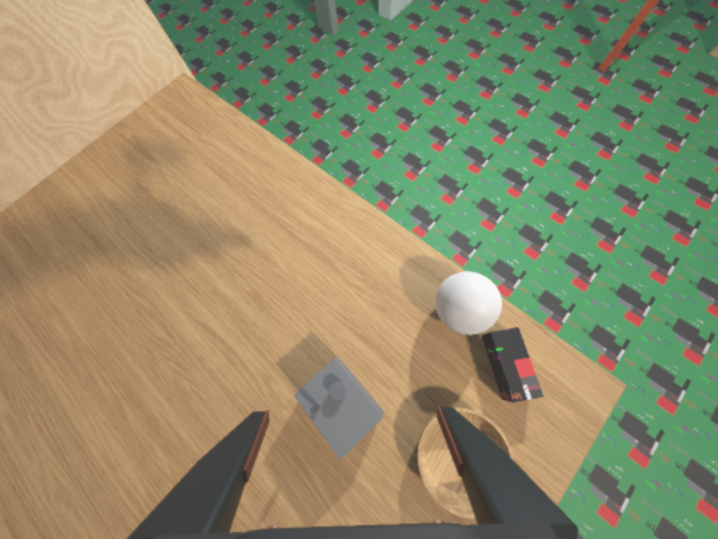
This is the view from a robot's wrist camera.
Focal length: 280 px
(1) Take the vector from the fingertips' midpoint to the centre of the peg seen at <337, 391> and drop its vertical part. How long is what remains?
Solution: 31 mm
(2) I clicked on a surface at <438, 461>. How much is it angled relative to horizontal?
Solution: 0°
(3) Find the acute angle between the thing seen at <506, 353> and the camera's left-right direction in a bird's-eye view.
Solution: 80°
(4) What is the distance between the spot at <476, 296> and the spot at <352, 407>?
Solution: 160 mm
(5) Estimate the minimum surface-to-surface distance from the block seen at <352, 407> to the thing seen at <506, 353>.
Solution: 126 mm
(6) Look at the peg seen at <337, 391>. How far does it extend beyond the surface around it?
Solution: 10 mm
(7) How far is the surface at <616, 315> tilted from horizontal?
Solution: 0°
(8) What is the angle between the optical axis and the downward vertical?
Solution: 19°
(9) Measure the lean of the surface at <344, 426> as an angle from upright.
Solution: 90°
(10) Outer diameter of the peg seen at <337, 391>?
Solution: 16 mm
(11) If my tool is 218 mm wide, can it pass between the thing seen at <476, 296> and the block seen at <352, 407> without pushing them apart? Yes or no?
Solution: No
